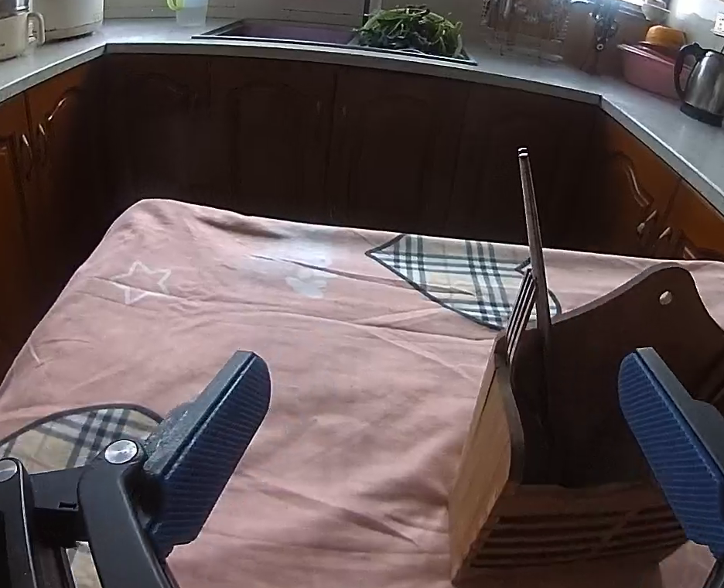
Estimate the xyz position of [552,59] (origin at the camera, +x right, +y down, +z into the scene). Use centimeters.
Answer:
(62.2, -77.3, 135.9)

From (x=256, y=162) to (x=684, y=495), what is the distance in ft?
4.32

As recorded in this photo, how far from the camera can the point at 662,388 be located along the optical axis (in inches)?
3.33

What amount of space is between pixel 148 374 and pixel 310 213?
1.07m

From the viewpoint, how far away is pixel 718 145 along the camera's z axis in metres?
0.86

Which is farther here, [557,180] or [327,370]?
[557,180]

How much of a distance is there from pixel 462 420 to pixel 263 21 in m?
1.57

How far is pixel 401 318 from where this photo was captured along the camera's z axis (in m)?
0.41

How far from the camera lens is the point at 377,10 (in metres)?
1.35

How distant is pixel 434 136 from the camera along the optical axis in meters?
1.19

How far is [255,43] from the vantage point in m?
1.09

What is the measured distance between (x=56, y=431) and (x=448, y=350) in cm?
30.8

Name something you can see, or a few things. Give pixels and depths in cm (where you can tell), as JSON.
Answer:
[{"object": "long dark utensil", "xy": [534, 249]}, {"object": "kettle", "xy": [703, 83], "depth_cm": 101.6}, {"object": "wooden utensil holder", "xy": [541, 504], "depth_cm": 16.8}, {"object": "fork", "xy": [523, 307]}, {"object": "pink cloth-covered table", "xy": [309, 411], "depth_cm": 32.5}]

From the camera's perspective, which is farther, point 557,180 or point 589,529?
point 557,180

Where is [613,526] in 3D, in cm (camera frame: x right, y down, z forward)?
(11.2, 11.7, 18.6)

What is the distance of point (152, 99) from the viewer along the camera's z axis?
117.5cm

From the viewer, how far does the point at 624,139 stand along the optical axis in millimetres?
953

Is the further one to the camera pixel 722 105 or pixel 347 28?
pixel 347 28
